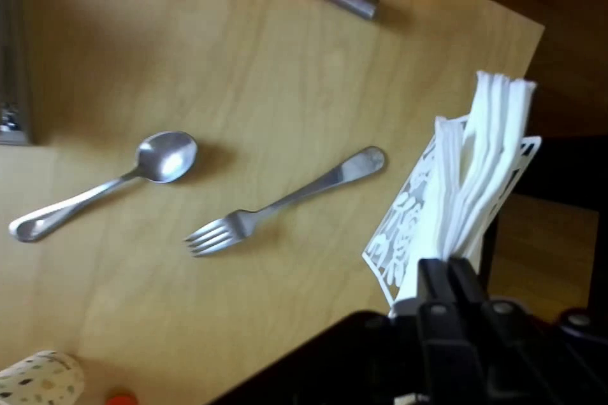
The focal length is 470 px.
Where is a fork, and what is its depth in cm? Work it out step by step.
Location: (224, 231)
Edges: (189, 249), (384, 156)
Size in pixels = √((384 − 189)² + (249 − 156)²) = 216 px
Actual size ≈ 20.9 cm
Distance from the camera = focal length × actual size / size in pixels = 470 × 20.9 / 216 = 45.5 cm
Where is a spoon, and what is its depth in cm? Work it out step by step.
Location: (165, 155)
Edges: (9, 225), (196, 143)
Size in pixels = √((196 − 9)² + (225 − 143)²) = 204 px
Actual size ≈ 19.3 cm
Distance from the camera = focal length × actual size / size in pixels = 470 × 19.3 / 204 = 44.5 cm
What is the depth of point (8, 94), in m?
0.40
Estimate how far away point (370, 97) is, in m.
0.45
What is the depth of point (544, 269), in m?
1.34
